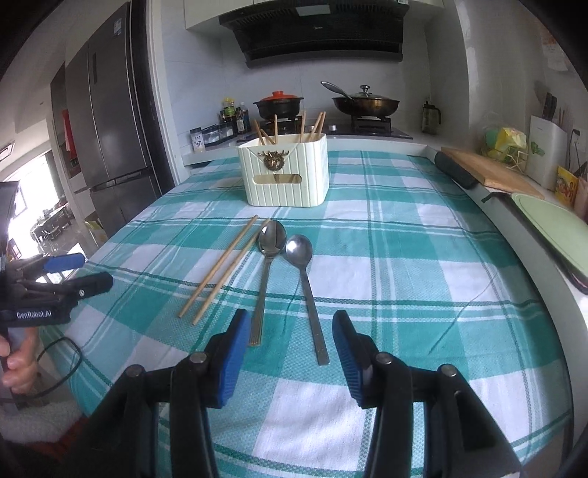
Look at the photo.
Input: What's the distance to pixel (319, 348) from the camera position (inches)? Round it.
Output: Roughly 8 inches
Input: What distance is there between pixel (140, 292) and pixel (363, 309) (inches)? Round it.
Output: Roughly 12 inches
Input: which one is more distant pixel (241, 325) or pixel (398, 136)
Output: Pixel (398, 136)
